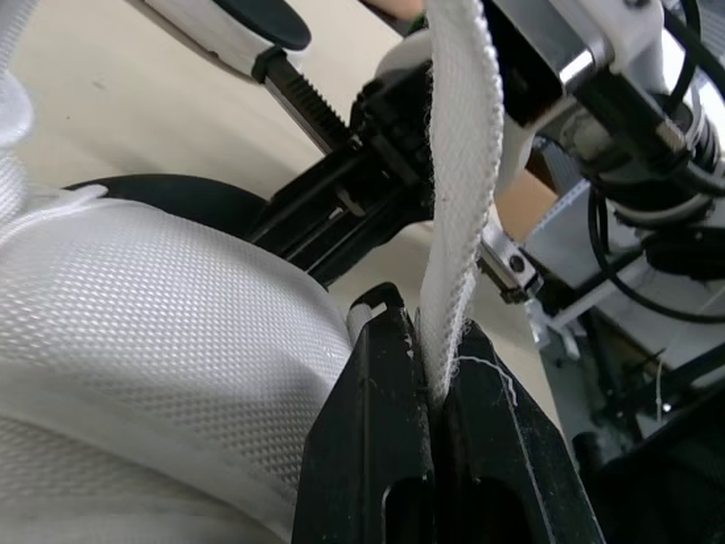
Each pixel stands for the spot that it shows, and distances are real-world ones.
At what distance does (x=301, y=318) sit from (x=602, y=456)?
60.3 centimetres

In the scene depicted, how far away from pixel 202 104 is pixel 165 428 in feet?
0.716

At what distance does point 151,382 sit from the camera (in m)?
0.077

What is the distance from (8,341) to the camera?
0.072m

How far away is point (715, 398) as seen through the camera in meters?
0.521

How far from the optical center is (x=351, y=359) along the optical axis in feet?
0.263

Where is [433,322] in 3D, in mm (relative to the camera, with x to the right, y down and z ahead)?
(10, 7, 71)

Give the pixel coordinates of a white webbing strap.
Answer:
[460, 165]

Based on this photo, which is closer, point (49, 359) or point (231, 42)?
point (49, 359)

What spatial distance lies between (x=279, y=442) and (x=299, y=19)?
12.29 inches

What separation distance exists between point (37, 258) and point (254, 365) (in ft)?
0.130

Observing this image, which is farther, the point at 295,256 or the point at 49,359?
the point at 295,256

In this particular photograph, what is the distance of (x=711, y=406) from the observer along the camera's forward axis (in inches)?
20.59

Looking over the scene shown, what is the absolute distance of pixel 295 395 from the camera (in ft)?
0.308

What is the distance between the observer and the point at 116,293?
0.087 meters

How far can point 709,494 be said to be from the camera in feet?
1.635

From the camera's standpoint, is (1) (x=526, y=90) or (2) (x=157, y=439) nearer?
(2) (x=157, y=439)

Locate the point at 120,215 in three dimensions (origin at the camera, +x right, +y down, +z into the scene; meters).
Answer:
(-0.051, -0.012, 0.109)
